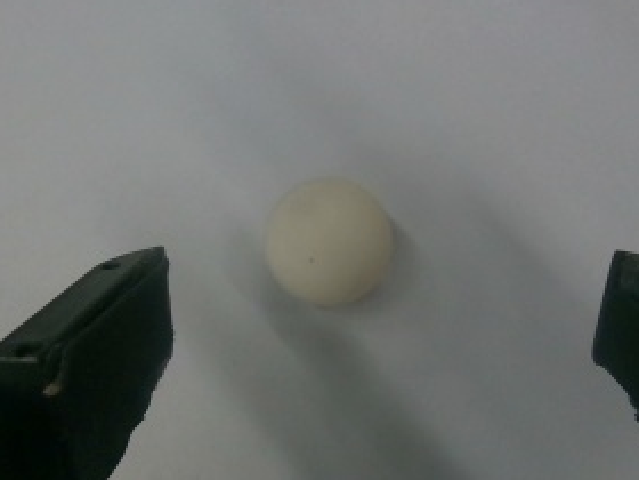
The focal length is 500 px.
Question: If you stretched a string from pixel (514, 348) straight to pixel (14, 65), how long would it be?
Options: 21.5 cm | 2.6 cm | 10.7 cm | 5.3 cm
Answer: 21.5 cm

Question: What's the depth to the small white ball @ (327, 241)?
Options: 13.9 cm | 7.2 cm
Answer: 13.9 cm

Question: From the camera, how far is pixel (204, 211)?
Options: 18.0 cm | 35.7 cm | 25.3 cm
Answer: 18.0 cm

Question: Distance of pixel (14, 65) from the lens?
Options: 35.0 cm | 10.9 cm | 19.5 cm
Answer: 19.5 cm

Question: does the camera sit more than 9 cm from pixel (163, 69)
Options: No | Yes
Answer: Yes

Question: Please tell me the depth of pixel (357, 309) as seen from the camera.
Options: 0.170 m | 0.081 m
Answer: 0.170 m

